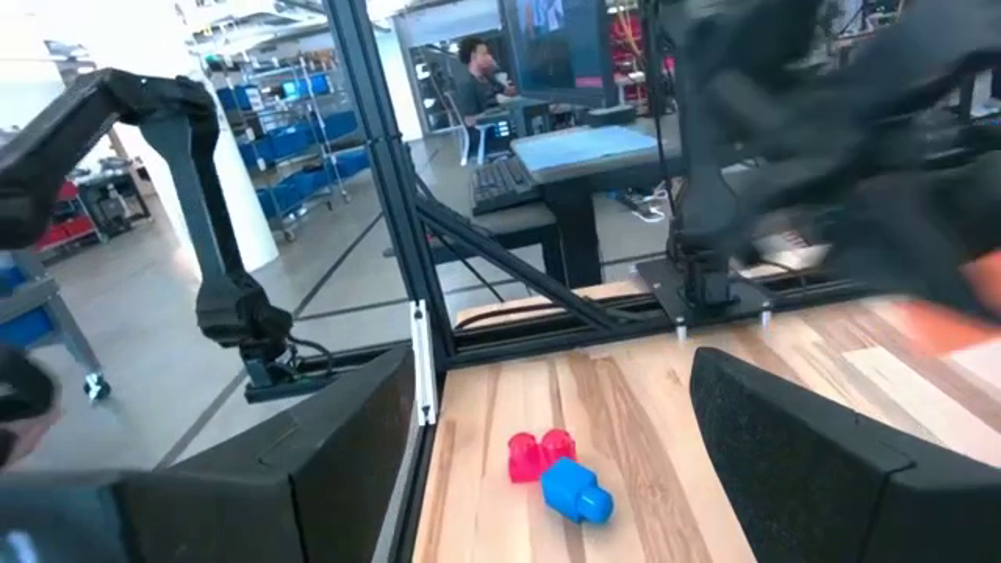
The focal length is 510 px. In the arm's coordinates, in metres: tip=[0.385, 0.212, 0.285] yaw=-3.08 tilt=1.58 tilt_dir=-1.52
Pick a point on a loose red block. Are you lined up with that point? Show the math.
Loose red block: at (534, 455)
Going straight down, the gripper lands: below the picture
Error right in the picture: about -0.047 m
Error up in the picture: about 0.285 m
Picture right, in the arm's axes = (cos(yaw), sin(yaw)) = (cos(-3.08), sin(-3.08)) = (-0.998, -0.062)
Picture up, in the arm's axes = (-sin(yaw), cos(yaw)) = (0.062, -0.998)
Move = error right * picture right + error up * picture up = -0.047 * (-0.998, -0.062) + 0.285 * (0.062, -0.998) = (0.065, -0.282) m
New position = tip + move = (0.385, 0.212) + (0.065, -0.282) = (0.450, -0.070) m
Distance to move = sqrt(0.065^2 + (-0.282)^2) = 0.289 m
Lined up (within 0.02 m)? 0.289 >= 0.02, so no
